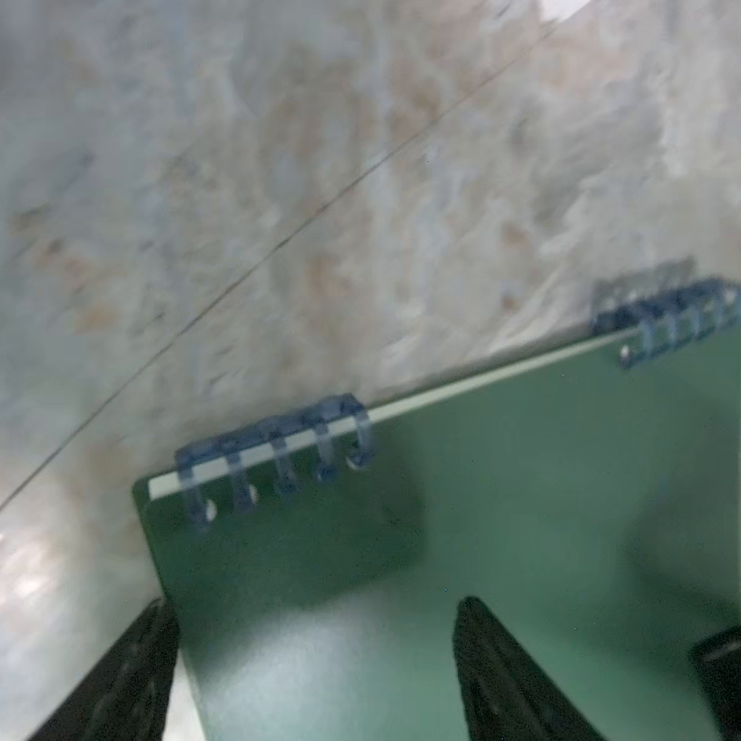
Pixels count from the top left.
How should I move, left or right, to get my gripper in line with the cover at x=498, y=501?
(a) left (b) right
b
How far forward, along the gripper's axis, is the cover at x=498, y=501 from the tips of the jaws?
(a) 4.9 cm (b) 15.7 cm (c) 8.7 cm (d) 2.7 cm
d
